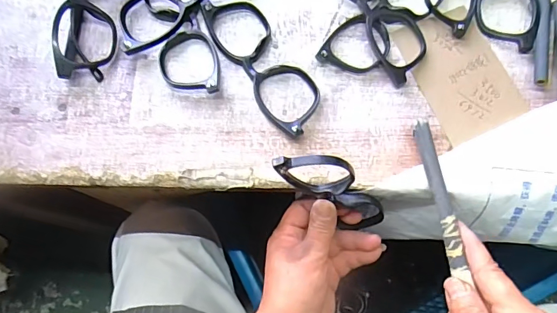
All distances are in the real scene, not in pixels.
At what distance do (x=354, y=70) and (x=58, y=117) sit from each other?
245mm

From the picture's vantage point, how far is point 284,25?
36.8 cm

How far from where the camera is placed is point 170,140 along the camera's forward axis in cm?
33.8

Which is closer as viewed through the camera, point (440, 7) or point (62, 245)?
point (440, 7)

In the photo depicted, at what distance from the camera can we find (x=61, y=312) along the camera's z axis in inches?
39.50

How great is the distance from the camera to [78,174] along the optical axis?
331mm

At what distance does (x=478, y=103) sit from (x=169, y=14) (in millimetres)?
269

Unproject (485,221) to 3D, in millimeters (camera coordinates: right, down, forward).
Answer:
(166, 52, 340)

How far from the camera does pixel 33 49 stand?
14.41 inches

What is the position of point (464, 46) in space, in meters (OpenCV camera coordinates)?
(0.158, -0.093, 0.359)

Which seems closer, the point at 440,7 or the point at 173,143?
the point at 173,143

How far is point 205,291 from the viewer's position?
1.572 feet

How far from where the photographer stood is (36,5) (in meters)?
0.376

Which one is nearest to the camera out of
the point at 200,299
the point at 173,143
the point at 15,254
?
the point at 173,143

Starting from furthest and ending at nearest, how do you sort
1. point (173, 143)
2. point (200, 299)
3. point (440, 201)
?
point (200, 299) > point (173, 143) > point (440, 201)

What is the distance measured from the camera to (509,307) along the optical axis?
26.0cm

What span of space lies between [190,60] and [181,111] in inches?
1.81

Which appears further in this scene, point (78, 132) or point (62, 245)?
point (62, 245)

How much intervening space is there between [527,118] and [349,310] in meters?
0.639

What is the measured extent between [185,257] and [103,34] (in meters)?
0.259

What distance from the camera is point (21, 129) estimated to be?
13.47 inches

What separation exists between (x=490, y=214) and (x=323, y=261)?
13.7 centimetres

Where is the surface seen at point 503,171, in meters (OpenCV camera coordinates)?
(0.171, 0.011, 0.323)
